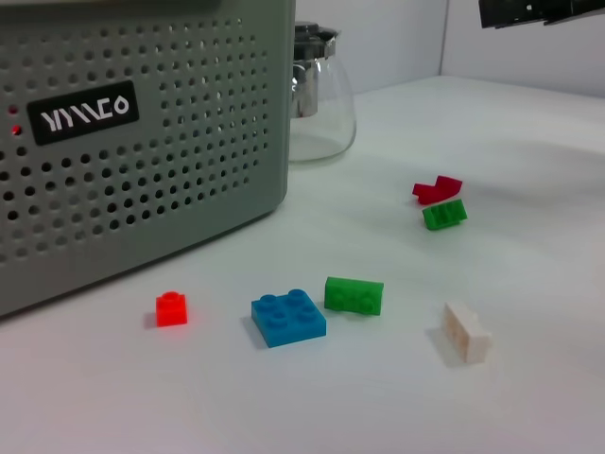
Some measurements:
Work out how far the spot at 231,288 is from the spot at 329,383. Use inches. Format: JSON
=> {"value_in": 4.0}
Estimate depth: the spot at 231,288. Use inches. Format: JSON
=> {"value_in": 13.6}
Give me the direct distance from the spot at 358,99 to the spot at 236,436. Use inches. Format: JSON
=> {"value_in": 26.1}
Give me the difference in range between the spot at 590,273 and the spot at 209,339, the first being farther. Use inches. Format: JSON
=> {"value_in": 2.5}
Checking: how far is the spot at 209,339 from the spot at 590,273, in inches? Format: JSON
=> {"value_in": 9.4}
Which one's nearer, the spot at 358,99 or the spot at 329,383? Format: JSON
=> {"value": "spot at 329,383"}
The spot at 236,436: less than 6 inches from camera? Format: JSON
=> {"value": false}
